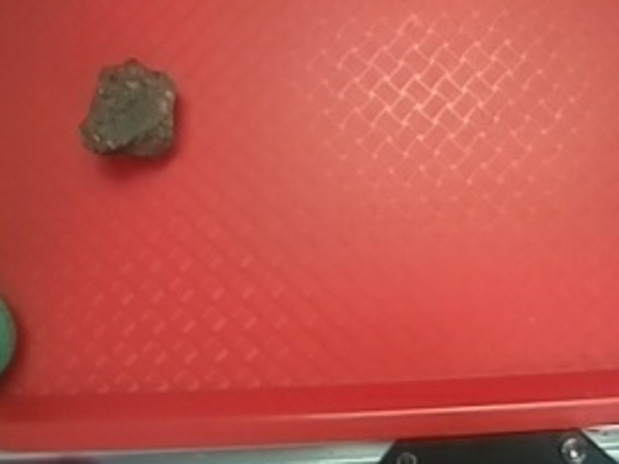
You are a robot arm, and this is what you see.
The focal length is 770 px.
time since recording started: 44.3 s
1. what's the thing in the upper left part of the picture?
it's a rough, brownish rock.
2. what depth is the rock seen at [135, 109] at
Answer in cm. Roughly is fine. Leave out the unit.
29
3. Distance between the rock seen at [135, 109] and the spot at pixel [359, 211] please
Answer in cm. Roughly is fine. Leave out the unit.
9
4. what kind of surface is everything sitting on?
a red textured plastic tray
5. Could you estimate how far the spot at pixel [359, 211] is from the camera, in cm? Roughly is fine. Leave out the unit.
29
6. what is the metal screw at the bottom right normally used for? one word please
fastening
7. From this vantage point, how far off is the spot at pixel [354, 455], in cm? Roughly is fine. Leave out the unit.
28
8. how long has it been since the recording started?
44.3 seconds
